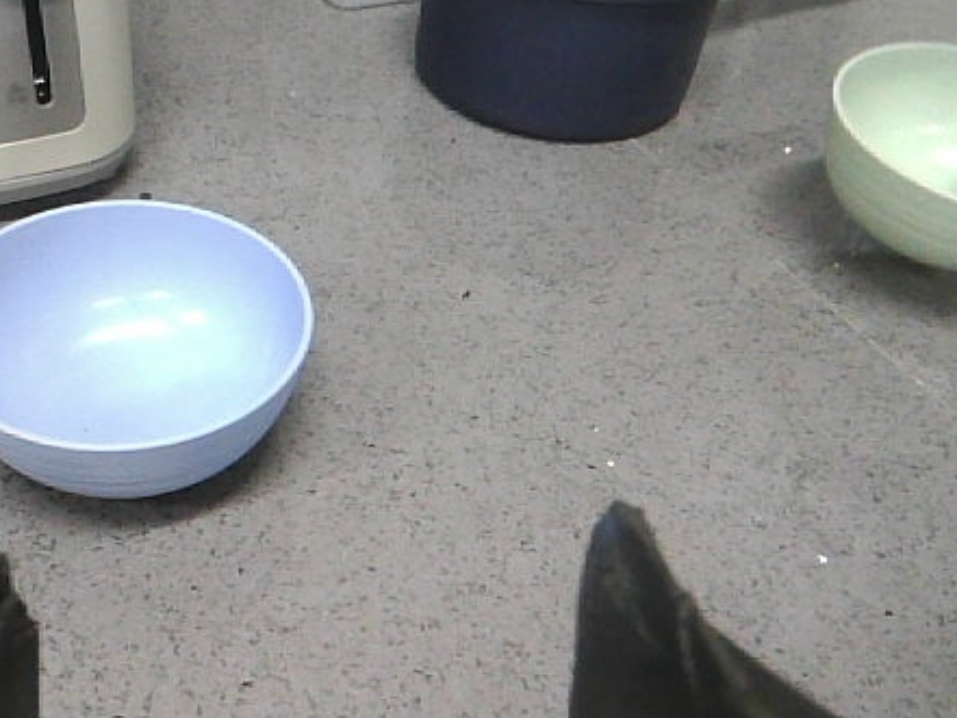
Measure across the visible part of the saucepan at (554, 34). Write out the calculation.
Actual size: about 15.2 cm
Endpoints: (417, 34), (706, 34)
Size in pixels = 706 - 417 = 289 px
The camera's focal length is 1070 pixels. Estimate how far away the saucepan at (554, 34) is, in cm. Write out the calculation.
Depth = focal length * actual size / size in pixels = 1070 * 15.2 / 289 = 56.3 cm
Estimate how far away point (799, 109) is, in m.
0.619
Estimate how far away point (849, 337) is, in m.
0.475
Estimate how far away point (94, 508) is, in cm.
38.4
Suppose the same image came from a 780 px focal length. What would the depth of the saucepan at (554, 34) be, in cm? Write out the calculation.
Depth = focal length * actual size / size in pixels = 780 * 15.2 / 289 = 41.0 cm
